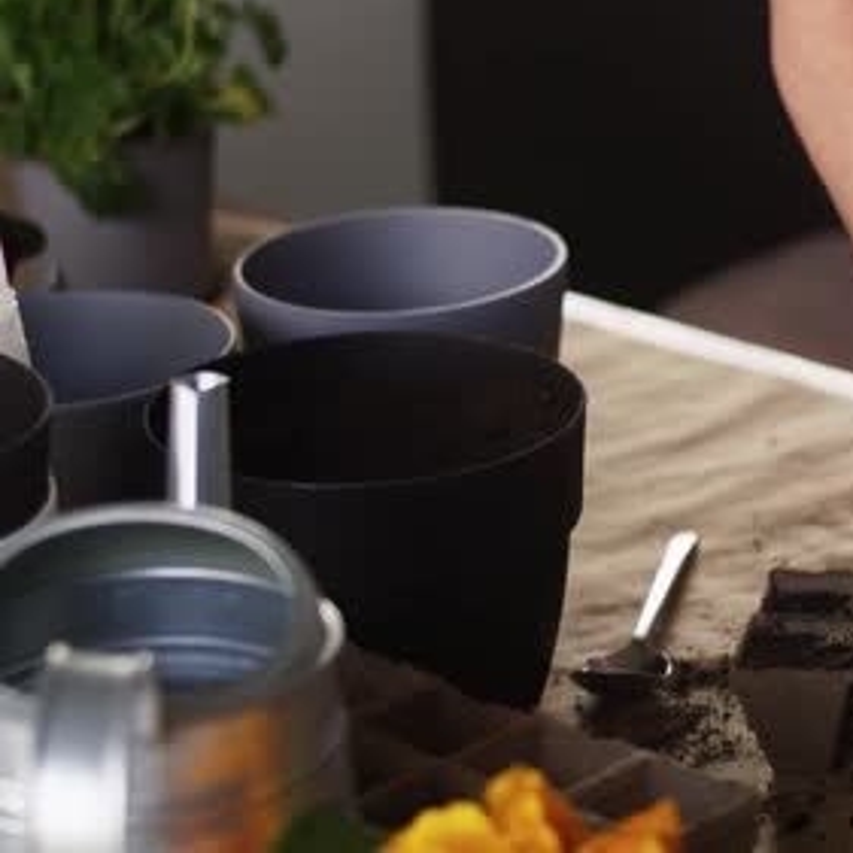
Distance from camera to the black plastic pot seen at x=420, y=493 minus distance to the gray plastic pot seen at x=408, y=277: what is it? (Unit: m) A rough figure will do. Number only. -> -0.3
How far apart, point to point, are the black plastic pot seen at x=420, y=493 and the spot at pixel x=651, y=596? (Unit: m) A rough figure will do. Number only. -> 0.3
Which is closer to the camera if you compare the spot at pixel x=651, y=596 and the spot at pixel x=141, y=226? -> spot at pixel x=651, y=596
